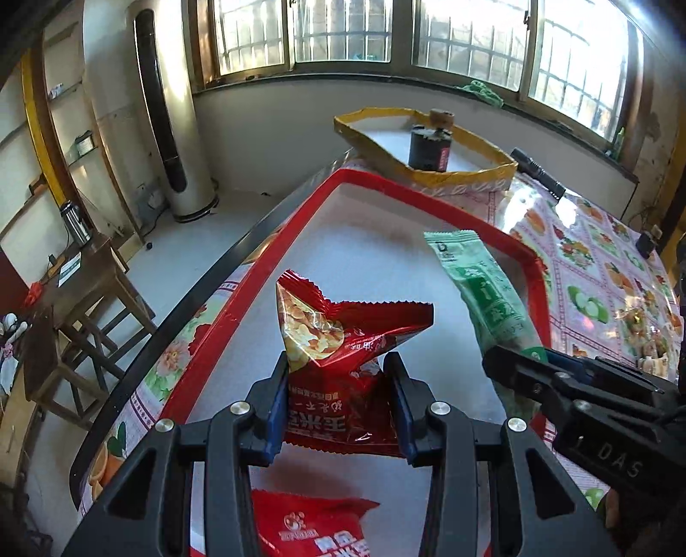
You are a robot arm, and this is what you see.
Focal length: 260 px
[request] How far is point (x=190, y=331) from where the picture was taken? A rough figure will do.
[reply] About 174 millimetres.
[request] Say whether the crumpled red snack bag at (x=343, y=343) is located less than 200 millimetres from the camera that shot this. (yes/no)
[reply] Yes
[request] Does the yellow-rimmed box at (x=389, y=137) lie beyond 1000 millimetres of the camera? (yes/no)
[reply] No
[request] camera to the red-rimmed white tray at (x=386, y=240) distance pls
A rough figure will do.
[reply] That's 208 millimetres.
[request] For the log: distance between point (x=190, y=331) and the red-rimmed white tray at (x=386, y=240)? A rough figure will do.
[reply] Roughly 169 millimetres in a straight line.
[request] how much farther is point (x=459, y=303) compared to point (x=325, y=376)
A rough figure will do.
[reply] Around 100 millimetres, I think.
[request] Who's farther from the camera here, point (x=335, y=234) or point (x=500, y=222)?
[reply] It's point (x=500, y=222).
